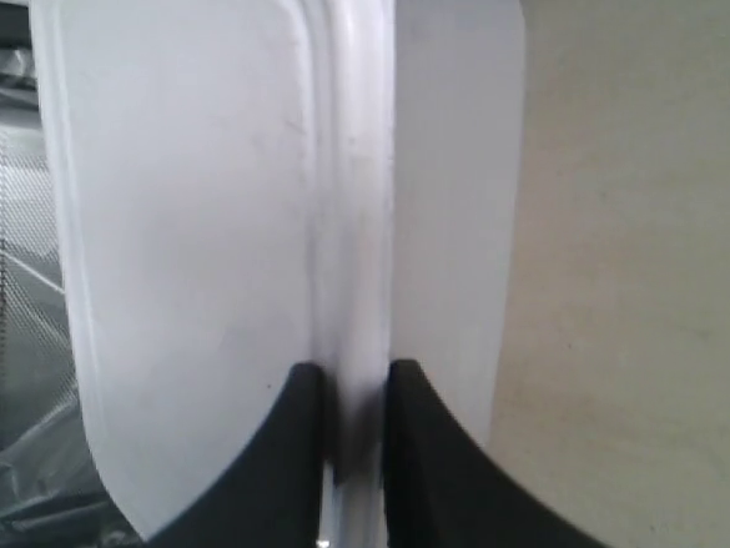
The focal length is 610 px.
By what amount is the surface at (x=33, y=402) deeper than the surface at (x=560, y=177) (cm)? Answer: 12.7 centimeters
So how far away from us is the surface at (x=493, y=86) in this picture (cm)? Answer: 23.4 centimeters
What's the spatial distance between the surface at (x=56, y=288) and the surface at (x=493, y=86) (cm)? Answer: 25.8 centimeters
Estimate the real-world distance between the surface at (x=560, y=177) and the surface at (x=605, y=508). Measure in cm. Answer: 10.9 centimeters
